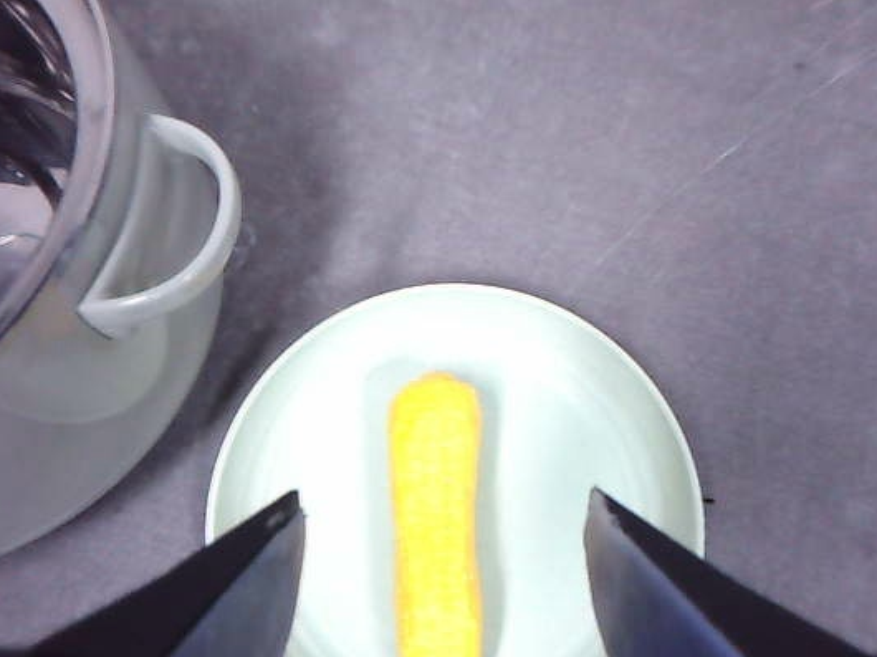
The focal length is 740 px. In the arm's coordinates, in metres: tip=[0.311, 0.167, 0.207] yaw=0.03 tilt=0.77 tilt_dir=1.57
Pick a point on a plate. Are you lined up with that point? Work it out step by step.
Plate: pixel (601, 402)
Where the gripper would land if lowered vertically: (430, 599)
Offset right in the image ≈ 0.075 m
Offset up in the image ≈ 0.086 m
Image right, in the arm's axes = (cos(yaw), sin(yaw)) = (cos(0.03), sin(0.03)) = (1.000, 0.030)
Image up, in the arm's axes = (-sin(yaw), cos(yaw)) = (-0.030, 1.000)
Move = offset right × image right + offset up × image up = 0.075 × (1.000, 0.030) + 0.086 × (-0.030, 1.000) = (0.072, 0.088) m
Goal = tip + move = (0.311, 0.167) + (0.072, 0.088) = (0.383, 0.255) m
Length of the move = √(0.072² + 0.088²) = 0.114 m
Lined up (within 0.02 m)? 0.114 ≥ 0.02, so no
